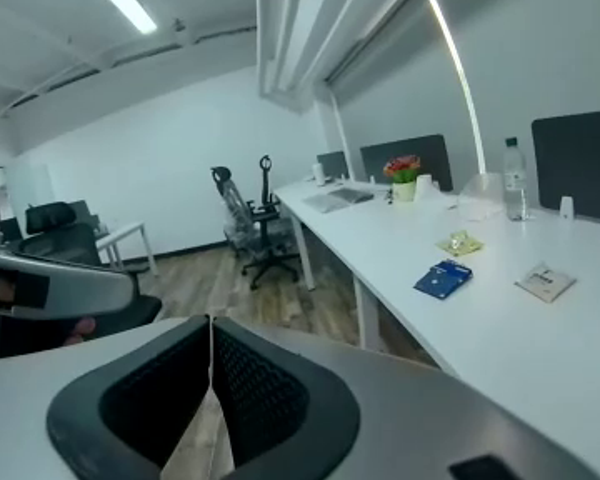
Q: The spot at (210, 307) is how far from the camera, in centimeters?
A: 206.7cm
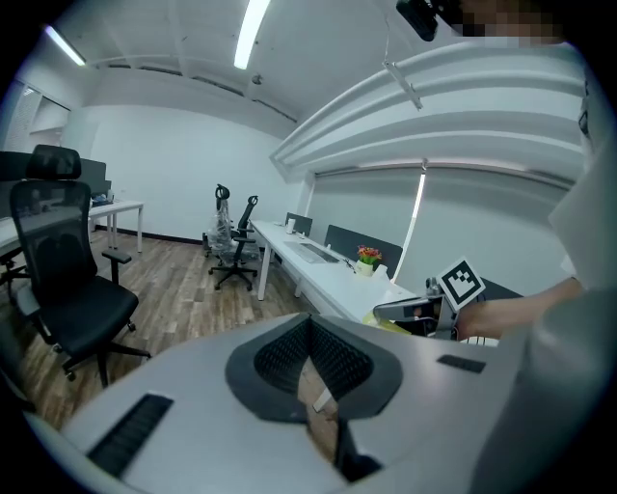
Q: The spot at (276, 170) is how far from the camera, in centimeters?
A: 284.3cm
